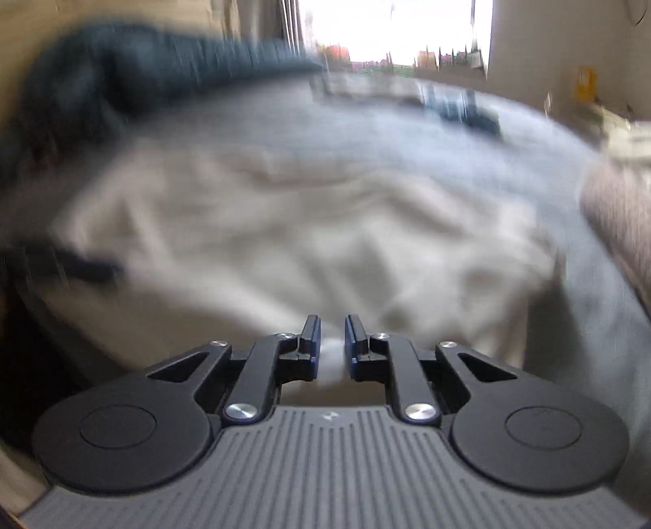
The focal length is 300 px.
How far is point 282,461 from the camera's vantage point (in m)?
0.045

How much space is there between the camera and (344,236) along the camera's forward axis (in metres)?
0.217

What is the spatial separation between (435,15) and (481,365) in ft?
10.508

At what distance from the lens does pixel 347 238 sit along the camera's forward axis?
215 millimetres

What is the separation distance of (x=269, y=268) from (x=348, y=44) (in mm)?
2560

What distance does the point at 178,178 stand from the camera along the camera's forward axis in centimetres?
31.2

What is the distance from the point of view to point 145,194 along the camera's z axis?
28.7 cm

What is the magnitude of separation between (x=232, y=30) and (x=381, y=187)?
207.6 cm

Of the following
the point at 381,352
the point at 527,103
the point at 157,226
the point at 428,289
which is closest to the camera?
the point at 381,352

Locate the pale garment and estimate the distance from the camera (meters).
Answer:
(309, 227), 0.231 meters

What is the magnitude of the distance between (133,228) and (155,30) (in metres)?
1.243

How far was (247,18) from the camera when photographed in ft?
5.567

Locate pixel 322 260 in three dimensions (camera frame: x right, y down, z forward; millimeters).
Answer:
(-6, 4, 201)

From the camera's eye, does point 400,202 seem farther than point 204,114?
No

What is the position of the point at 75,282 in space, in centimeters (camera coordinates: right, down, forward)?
(-22.6, 2.4, 19.7)

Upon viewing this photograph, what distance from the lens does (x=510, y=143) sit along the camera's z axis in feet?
1.825

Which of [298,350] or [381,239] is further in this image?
[381,239]

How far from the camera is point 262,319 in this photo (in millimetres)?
167
